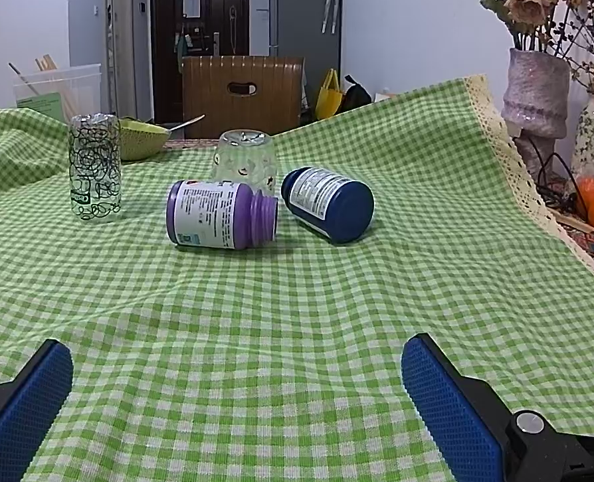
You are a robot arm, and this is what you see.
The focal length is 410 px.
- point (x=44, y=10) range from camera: 211 centimeters
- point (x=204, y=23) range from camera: 428 centimeters
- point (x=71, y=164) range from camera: 40 centimeters
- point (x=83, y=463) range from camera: 16 centimeters
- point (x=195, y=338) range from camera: 27 centimeters
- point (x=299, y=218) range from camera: 44 centimeters
